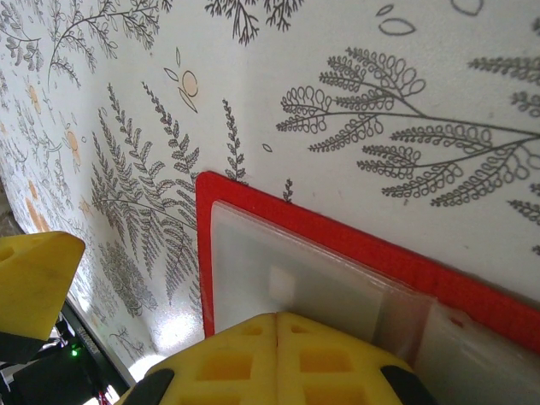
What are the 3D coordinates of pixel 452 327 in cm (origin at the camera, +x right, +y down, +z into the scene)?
(3.3, 2.3, 6.0)

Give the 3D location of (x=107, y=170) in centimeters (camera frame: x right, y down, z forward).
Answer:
(-8.0, -1.6, 16.4)

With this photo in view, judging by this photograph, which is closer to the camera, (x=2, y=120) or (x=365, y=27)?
(x=365, y=27)

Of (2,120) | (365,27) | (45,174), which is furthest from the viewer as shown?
(2,120)

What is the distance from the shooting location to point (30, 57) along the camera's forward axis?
192 millimetres

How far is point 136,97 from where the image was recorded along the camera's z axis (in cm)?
12.2

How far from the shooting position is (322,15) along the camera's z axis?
0.063 metres

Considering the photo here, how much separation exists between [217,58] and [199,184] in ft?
0.132

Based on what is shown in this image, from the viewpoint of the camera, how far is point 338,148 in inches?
2.74

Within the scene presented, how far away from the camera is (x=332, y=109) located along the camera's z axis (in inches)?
2.67

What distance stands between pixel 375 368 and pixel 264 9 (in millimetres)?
76

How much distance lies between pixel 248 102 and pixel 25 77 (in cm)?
20.7

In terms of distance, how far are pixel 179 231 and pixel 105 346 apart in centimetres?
25.0

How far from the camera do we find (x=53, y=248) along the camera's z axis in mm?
160

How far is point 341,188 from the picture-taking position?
0.238 feet

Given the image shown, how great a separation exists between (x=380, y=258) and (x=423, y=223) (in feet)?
0.040

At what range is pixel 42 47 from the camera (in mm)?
173

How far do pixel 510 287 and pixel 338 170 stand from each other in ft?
0.122

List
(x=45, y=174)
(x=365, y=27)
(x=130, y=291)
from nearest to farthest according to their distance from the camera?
(x=365, y=27) → (x=130, y=291) → (x=45, y=174)

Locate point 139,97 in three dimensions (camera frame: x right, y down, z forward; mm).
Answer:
(-47, -38, 120)

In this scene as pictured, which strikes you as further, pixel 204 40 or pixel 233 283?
pixel 233 283

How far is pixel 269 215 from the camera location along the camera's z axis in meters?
0.090

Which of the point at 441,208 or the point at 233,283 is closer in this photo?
the point at 441,208
